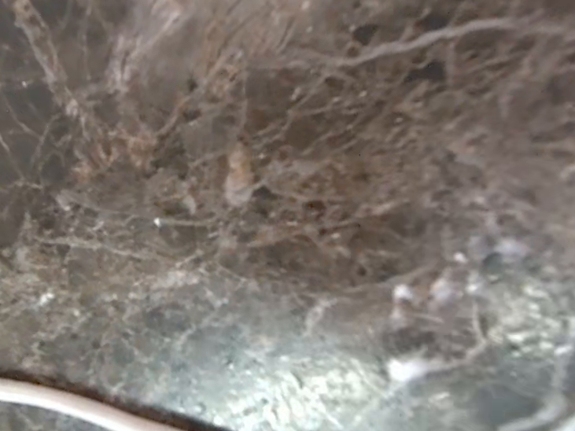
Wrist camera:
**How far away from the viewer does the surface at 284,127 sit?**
About 116 mm.

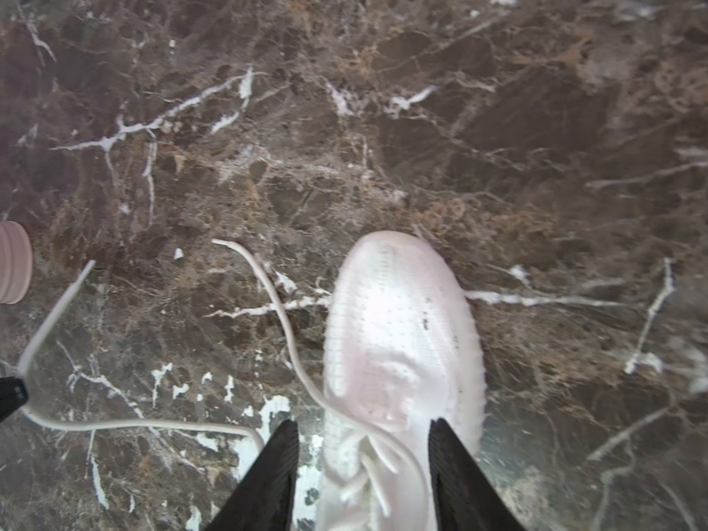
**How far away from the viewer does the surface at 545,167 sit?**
About 158 mm.

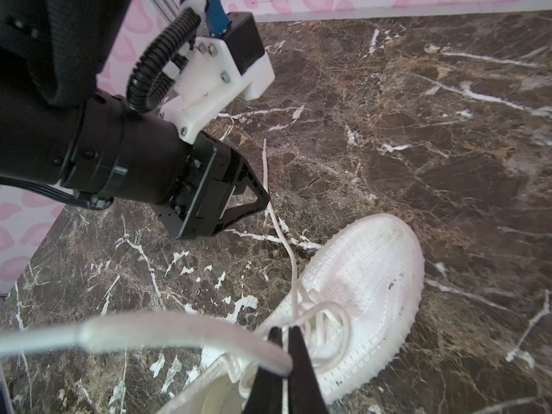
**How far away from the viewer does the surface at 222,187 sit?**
About 162 mm.

